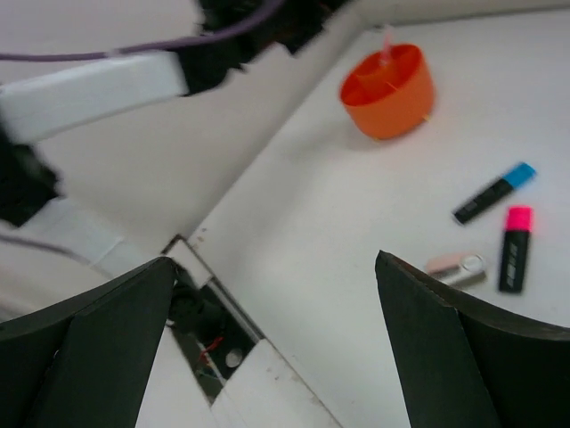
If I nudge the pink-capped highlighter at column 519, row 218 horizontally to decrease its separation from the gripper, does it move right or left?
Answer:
left
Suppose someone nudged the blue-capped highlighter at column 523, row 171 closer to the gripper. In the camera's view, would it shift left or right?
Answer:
left
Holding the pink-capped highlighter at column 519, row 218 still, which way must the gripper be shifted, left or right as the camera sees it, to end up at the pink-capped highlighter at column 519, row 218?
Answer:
right
